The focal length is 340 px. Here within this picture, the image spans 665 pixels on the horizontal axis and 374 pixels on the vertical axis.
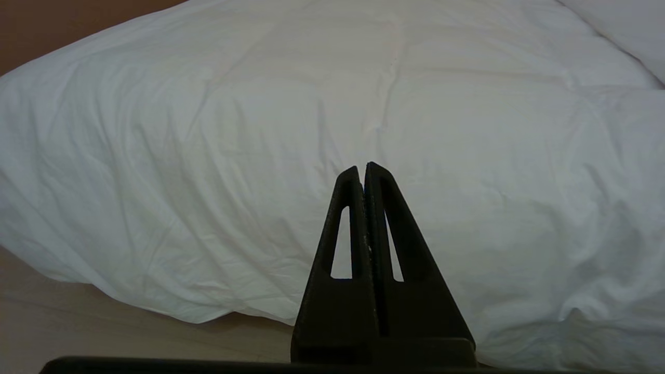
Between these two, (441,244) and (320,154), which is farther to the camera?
(320,154)

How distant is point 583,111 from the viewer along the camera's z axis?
0.484 metres

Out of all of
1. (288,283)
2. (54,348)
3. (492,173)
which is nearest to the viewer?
(492,173)

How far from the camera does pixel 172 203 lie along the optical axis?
21.69 inches

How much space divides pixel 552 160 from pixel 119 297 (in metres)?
0.767

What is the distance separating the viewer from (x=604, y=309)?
436 mm

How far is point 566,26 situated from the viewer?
31.83 inches

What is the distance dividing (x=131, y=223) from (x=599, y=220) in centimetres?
68.5

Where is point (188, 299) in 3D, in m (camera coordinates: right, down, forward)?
(-0.267, 0.198, 0.616)

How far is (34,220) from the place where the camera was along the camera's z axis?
0.602 meters

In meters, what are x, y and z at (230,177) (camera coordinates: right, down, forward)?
(-0.156, -0.021, 0.510)

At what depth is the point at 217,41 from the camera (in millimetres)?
716

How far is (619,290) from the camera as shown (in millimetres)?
426

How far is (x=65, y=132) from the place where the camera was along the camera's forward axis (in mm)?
563

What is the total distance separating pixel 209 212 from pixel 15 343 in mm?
755

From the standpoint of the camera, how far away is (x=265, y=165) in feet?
1.636

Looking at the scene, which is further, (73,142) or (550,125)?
(73,142)

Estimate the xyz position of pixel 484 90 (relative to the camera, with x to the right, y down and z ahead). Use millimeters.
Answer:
(236, -160, 533)

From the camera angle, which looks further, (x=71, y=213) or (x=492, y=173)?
(x=71, y=213)

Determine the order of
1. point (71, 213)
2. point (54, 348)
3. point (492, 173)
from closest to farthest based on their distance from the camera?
point (492, 173)
point (71, 213)
point (54, 348)

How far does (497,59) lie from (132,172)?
0.683 m

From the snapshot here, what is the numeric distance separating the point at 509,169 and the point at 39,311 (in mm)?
1175

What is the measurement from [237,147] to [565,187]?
453mm
